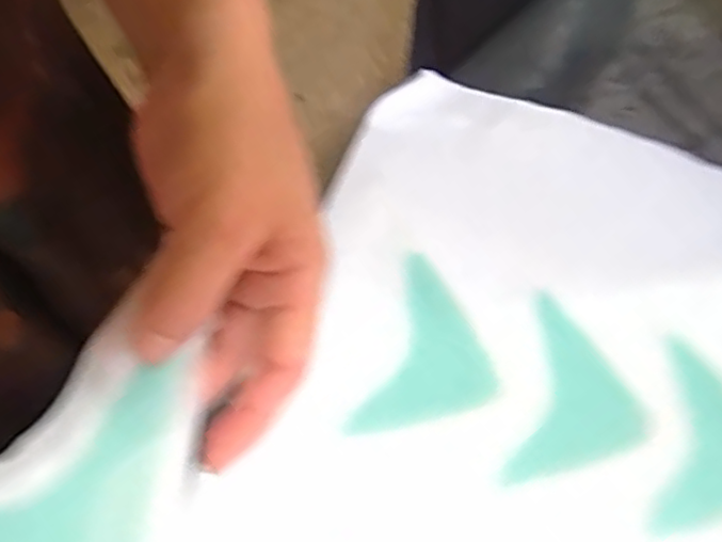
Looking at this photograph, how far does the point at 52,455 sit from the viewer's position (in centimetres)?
25.3

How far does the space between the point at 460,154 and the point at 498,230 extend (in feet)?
0.200

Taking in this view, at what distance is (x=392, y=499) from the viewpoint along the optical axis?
1.160 ft

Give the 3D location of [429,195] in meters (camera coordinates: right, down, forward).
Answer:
(0.043, -0.047, 0.433)

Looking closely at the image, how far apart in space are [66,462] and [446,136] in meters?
0.301

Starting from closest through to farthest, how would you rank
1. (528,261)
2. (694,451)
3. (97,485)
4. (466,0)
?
(97,485) → (694,451) → (528,261) → (466,0)

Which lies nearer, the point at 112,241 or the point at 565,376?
the point at 565,376

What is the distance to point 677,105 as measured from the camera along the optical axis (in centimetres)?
46.8

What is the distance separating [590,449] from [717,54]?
31.7 cm

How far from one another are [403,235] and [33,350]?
0.380 meters

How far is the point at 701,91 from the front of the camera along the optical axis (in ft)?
1.566

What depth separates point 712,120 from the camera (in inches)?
18.20

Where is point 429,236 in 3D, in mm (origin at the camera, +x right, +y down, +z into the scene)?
(42, -21, 421)

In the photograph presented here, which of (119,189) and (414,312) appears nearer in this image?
(414,312)

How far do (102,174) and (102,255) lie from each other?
9.7cm

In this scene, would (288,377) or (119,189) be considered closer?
(288,377)

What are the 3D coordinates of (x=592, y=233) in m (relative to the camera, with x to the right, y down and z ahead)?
(0.142, -0.023, 0.415)

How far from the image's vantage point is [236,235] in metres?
0.238

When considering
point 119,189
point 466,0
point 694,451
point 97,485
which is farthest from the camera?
point 466,0

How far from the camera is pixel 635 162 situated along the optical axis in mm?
430

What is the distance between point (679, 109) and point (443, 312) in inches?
9.08

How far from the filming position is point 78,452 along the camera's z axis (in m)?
0.249

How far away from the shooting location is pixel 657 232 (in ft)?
1.357
